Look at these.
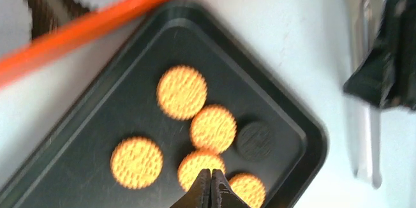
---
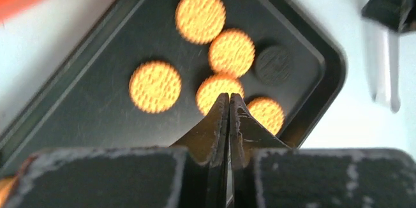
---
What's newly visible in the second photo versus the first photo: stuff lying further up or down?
Down.
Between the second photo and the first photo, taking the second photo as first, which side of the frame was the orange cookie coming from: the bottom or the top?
The top.
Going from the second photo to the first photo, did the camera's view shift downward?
No.
